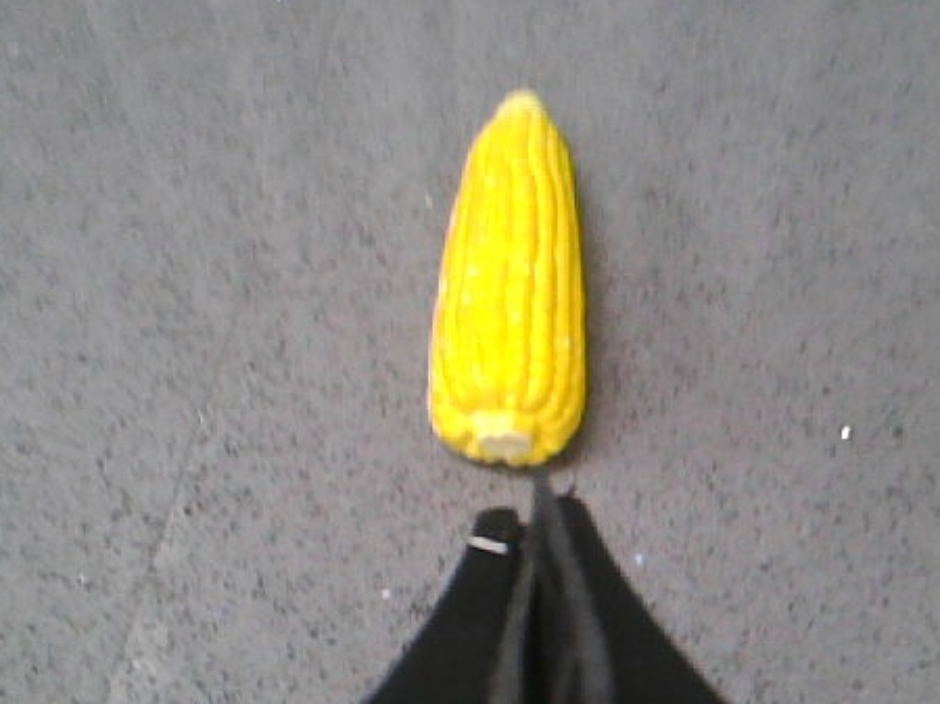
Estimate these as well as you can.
For the fingers to line up with the corn located at 508,324, the hand should shift 0.7 cm to the left.
The forward distance from the fingertips along the gripper's axis to the corn located at 508,324 is 20.4 cm.
